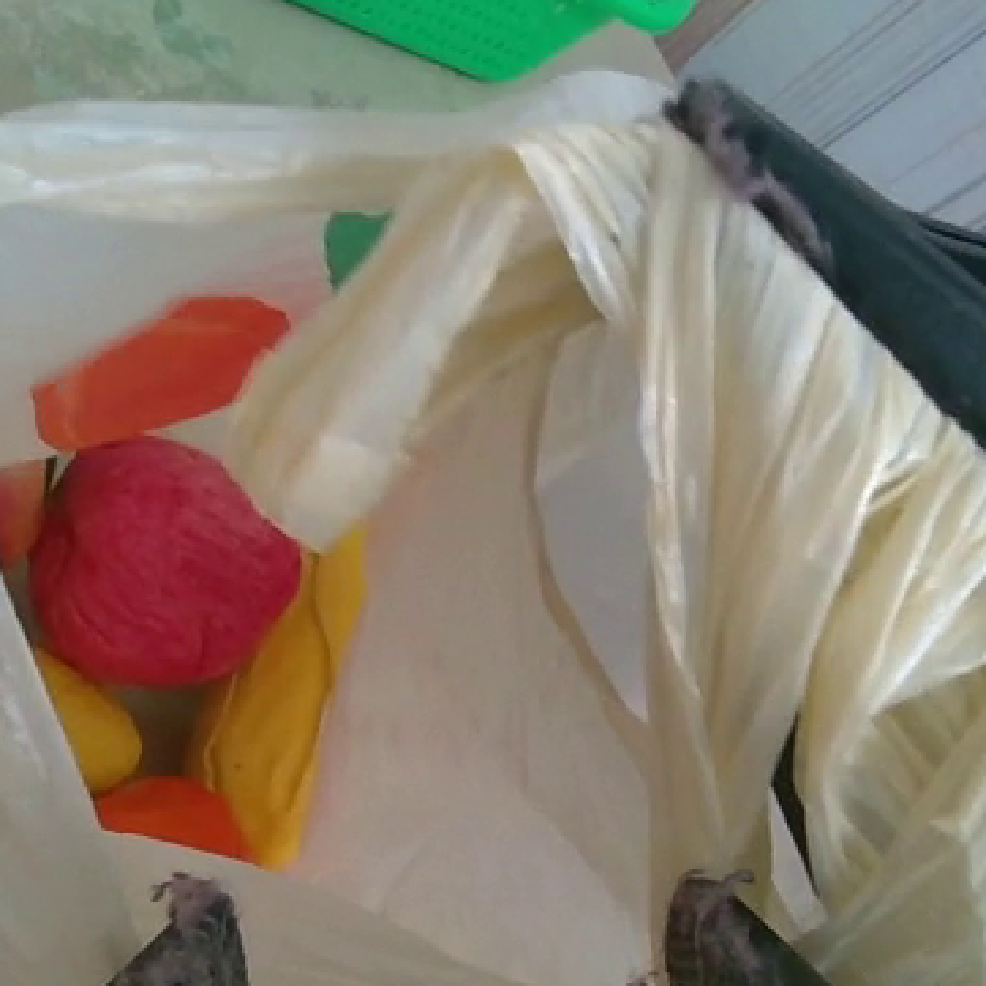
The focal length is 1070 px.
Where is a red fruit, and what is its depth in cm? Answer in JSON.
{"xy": [162, 573], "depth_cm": 27.2}
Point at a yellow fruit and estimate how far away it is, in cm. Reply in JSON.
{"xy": [102, 731], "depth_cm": 27.7}
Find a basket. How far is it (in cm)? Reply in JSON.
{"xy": [483, 1], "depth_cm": 47.4}
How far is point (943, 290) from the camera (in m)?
0.080
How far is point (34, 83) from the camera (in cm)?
37.4
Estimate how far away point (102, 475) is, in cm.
27.2
